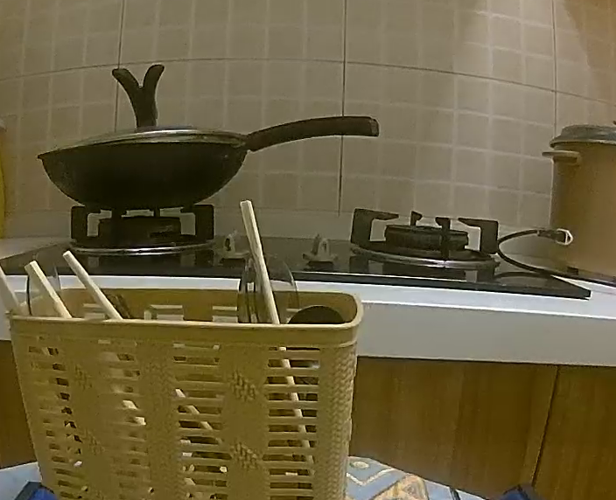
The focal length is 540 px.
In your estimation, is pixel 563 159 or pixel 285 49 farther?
pixel 285 49

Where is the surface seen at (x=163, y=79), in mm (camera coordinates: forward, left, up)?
(1018, 281, 349)

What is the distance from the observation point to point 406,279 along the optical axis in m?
0.561

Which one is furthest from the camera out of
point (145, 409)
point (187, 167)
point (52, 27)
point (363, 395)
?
point (52, 27)

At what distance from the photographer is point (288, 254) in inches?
28.07

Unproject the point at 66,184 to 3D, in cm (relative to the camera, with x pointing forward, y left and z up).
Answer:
(68.6, 32.6, 10.0)

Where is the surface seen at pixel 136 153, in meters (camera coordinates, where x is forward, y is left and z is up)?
(0.641, 0.209, 0.125)

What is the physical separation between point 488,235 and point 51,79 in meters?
0.901

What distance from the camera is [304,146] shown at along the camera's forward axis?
103.9 cm

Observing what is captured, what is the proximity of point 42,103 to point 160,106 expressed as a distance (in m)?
0.263

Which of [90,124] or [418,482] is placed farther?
[90,124]

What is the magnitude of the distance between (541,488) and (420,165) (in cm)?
68.2

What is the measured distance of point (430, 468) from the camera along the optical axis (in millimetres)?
500

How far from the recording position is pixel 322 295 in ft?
0.975

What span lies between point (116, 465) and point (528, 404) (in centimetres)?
40.6

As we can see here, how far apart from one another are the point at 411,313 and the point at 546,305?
154 millimetres

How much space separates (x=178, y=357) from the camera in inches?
9.57

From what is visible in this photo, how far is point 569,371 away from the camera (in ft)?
1.609

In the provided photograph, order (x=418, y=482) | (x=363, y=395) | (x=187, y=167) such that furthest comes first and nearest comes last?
(x=187, y=167) > (x=363, y=395) > (x=418, y=482)

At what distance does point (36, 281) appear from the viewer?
24.7 cm

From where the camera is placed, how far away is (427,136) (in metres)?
1.040

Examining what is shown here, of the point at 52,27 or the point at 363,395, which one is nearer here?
the point at 363,395

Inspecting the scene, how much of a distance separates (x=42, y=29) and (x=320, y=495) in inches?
44.14
